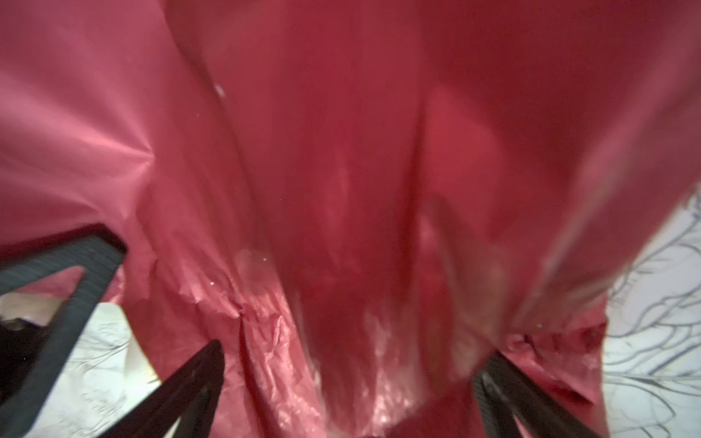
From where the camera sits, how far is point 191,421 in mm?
80

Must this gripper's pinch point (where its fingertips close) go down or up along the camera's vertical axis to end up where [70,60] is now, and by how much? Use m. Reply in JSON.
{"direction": "up", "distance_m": 0.100}

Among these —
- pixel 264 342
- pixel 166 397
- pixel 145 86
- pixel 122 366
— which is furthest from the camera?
pixel 122 366

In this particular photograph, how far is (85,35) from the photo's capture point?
3.21 inches

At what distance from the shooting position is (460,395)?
98 millimetres

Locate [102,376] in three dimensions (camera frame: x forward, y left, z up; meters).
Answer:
(0.164, 0.160, -0.102)

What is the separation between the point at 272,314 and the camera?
0.113 meters

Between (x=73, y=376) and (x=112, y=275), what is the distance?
128 mm

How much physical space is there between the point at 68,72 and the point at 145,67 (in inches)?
1.10

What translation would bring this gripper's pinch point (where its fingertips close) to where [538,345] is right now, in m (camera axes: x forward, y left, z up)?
(-0.006, -0.070, 0.006)

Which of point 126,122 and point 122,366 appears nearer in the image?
point 126,122

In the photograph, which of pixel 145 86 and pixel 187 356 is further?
pixel 187 356

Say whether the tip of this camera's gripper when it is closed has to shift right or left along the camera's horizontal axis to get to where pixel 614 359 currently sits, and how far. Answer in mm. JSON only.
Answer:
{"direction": "right", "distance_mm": 98}

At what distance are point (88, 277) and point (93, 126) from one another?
6.2 centimetres

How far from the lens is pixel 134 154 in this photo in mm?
98

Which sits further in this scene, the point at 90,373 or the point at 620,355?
the point at 90,373

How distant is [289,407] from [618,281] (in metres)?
0.142

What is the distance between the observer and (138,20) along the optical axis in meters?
0.079

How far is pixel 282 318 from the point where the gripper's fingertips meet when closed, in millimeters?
33

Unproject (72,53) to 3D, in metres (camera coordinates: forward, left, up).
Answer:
(0.084, 0.092, 0.051)

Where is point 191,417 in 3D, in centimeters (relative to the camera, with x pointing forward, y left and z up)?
(8.0, 4.9, -6.2)

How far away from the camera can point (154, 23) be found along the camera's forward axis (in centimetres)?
8.0

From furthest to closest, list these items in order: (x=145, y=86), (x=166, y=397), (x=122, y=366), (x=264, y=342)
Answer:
(x=122, y=366) → (x=264, y=342) → (x=145, y=86) → (x=166, y=397)

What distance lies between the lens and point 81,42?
82 mm

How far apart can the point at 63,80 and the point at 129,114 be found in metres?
0.022

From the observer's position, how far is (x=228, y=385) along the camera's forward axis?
0.124 meters
